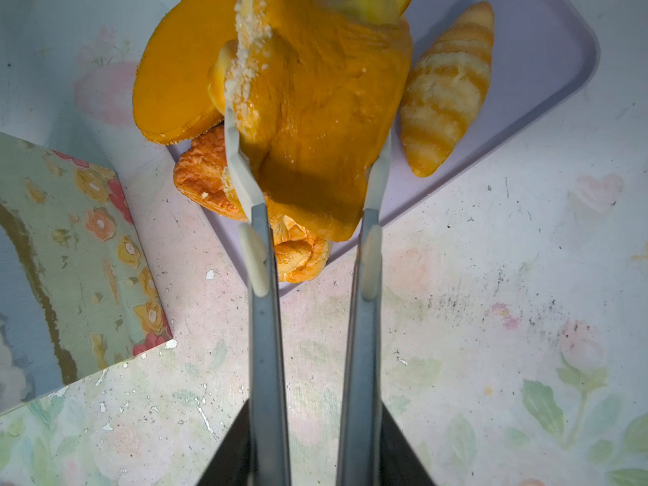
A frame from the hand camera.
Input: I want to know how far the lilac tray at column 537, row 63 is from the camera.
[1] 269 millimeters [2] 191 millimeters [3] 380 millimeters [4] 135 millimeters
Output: 1
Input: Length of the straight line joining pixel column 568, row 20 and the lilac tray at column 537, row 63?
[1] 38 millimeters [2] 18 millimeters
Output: 1
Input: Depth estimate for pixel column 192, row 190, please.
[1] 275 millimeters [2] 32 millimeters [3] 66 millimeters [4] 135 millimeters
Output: 1
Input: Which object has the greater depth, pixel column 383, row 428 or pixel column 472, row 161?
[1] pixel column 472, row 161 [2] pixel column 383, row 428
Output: 1
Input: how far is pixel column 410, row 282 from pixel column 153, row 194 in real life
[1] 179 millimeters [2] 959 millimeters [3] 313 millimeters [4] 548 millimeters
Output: 3
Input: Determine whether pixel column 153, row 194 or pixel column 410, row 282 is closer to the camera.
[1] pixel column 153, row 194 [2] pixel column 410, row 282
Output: 2
